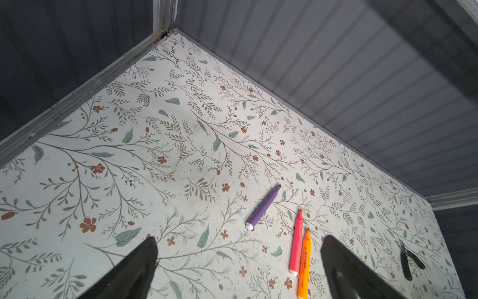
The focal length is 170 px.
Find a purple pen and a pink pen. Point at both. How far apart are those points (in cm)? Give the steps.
Purple pen: at (253, 219), depth ≈ 31.6 cm
Pink pen: at (294, 265), depth ≈ 31.3 cm
Offset in the image plane ≈ 11.0 cm
Depth offset = 31.6 - 31.3 = 0.3 cm
Straight-line distance = √(offset in the image plane² + depth offset²) = √(11.0² + 0.3²) = 11.0 cm
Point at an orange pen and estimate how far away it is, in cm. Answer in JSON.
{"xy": [304, 283], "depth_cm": 30.8}
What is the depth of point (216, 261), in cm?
27.2
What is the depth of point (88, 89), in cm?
31.8
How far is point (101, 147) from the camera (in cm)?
27.2
